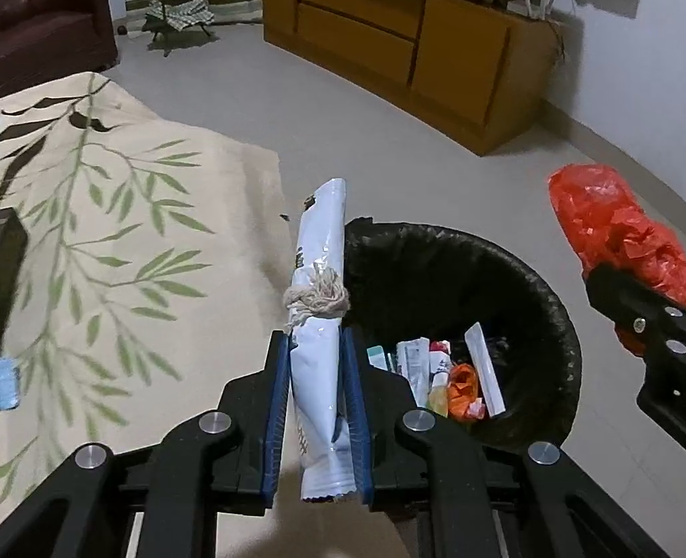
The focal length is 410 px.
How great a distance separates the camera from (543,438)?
250 mm

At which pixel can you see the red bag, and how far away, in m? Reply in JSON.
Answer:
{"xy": [629, 241], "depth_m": 0.122}

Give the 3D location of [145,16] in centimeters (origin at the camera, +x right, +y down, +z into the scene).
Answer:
(-103.7, -137.4, 165.3)

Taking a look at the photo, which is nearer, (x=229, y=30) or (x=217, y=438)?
(x=217, y=438)

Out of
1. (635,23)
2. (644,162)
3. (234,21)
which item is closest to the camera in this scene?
(635,23)

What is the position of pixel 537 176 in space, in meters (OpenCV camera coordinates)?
(0.683, -0.341, 1.286)

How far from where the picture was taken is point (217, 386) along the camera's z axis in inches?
5.71

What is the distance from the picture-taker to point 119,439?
0.413 feet

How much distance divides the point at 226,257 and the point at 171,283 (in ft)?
0.096

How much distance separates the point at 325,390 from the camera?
105 mm

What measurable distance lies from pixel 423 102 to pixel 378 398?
1.463 metres

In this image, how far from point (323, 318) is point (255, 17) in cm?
246.4

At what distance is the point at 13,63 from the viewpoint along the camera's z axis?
44.41 inches

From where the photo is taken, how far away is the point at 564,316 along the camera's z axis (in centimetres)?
30.3

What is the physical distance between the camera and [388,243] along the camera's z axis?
359 millimetres

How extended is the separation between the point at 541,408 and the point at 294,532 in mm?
236

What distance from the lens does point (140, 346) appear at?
14.9 cm

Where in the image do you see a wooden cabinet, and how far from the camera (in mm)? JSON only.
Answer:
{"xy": [409, 20], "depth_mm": 1187}

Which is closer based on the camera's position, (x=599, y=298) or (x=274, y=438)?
(x=274, y=438)

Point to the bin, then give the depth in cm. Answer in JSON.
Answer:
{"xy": [530, 288], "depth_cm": 33.0}

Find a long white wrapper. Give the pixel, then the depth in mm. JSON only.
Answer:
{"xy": [319, 288], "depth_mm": 125}

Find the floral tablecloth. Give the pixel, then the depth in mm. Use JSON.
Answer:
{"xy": [108, 226], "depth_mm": 190}
